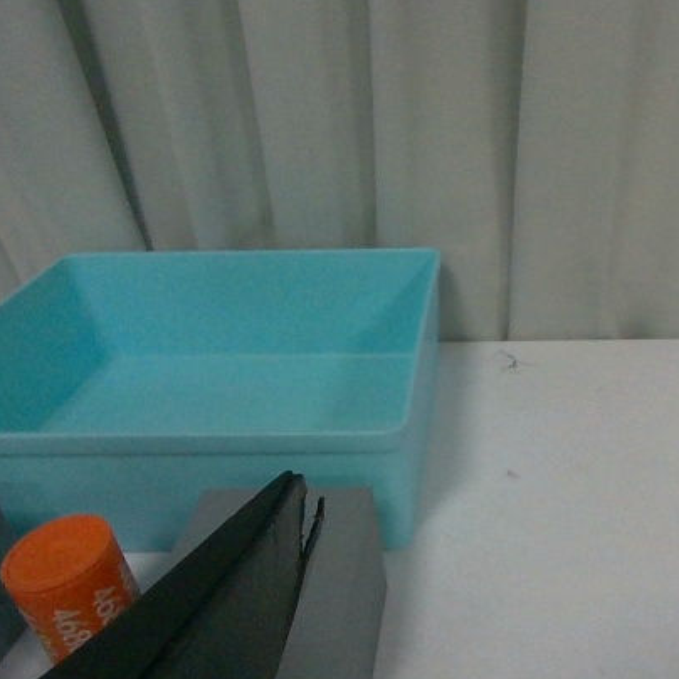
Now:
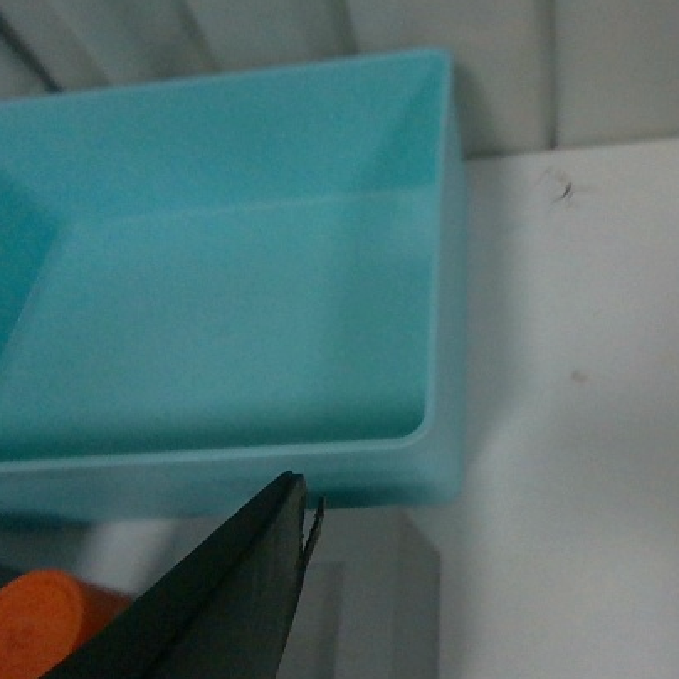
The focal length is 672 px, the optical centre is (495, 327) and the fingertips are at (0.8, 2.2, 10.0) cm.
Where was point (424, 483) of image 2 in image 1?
[387, 499]
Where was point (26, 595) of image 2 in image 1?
[67, 527]
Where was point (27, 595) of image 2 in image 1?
[68, 527]
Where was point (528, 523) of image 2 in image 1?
[462, 566]
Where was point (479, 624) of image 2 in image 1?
[413, 634]
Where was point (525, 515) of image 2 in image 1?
[460, 561]
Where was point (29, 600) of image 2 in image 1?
[69, 530]
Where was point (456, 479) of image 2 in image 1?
[409, 520]
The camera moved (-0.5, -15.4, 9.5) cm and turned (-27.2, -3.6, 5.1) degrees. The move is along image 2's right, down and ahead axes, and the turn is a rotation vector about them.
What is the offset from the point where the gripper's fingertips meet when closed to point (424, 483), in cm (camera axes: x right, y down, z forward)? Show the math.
In image 1: (387, 499)
Lens distortion: small
With the camera's turn undone = (387, 499) rotated by (27.2, 3.6, -5.1) degrees = (433, 181)
Parallax in y = 181 − 483 = -302 px
Pixels from centre = 181 − 327 = -146 px
Depth = (focal length × move down − pixels from centre × move ahead) / parallax = (672 × (-15.4) − (-146) × 9.5) / (-302) = (-10348.8 − (-1387)) / (-302) = -8961.8 / (-302) = 29.7 cm
Right of the camera = (x − centre x) × depth / focal length = (424 − 495) × 29.7 / 672 = -3.1 cm
Down from the camera = (y − centre y) × depth / focal length = (483 − 327) × 29.7 / 672 = 6.9 cm
Offset = (right, down, depth) − fingertips = (-3.1, 6.9, 29.7) − (0.8, 2.2, 10.0) = (-3.9, 4.7, 19.7) cm
Would the fingertips close on that exact spot? no
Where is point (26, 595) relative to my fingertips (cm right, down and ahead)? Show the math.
In image 1: (67, 527)
Lens distortion: small
With the camera's turn undone = (67, 527) rotated by (27.2, 3.6, -5.1) degrees = (142, 233)
Parallax in y = 233 − 595 = -362 px
Pixels from centre = 233 − 327 = -94 px
Depth = (focal length × move down − pixels from centre × move ahead) / parallax = (672 × (-15.4) − (-94) × 9.5) / (-362) = (-10348.8 − (-893)) / (-362) = -9455.8 / (-362) = 26.1 cm
Right of the camera ≈ -18.5 cm
Down from the camera ≈ 10.5 cm
Offset = (right, down, depth) − fingertips = (-18.5, 10.5, 26.1) − (0.8, 2.2, 10.0) = (-19.3, 8.3, 16.1) cm
Would the fingertips close on that exact spot? no
